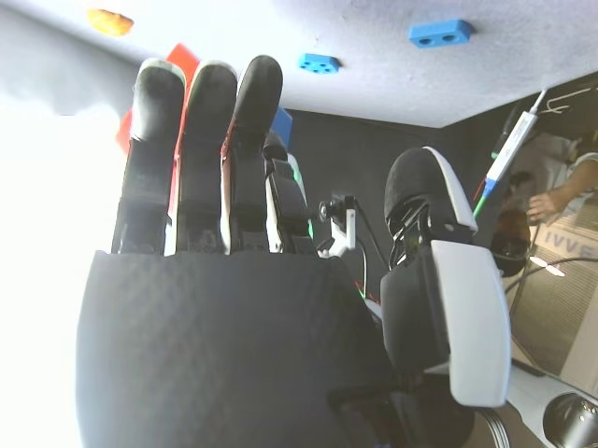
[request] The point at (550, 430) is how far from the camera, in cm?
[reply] Approximately 42.1 cm.
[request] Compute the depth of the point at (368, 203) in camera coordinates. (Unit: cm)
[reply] The point at (368, 203) sits about 85.9 cm away.
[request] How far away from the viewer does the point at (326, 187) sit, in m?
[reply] 0.832 m.
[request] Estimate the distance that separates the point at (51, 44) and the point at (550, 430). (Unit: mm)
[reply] About 837 mm apart.
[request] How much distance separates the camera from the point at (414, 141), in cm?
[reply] The depth is 78.4 cm.
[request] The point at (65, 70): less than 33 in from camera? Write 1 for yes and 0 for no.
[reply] 1
